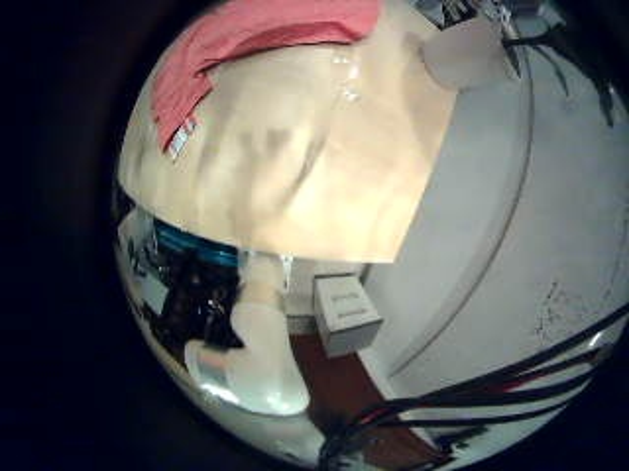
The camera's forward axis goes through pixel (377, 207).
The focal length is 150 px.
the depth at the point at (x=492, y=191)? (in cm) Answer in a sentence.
From where the picture was taken, the point at (x=492, y=191) is about 59.9 centimeters away.
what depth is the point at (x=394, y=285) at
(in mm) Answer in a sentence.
From the lens, the point at (x=394, y=285) is about 1000 millimeters away.
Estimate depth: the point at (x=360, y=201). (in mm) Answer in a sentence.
The distance between the lens and the point at (x=360, y=201) is 323 millimeters.
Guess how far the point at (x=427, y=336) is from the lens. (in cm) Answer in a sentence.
The estimated depth of the point at (x=427, y=336) from the camera is 69.3 centimeters.
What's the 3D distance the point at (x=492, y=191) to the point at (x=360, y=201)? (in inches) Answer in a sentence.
The estimated distance from the point at (x=360, y=201) to the point at (x=492, y=191) is 25.9 inches.
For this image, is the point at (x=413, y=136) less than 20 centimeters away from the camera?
No
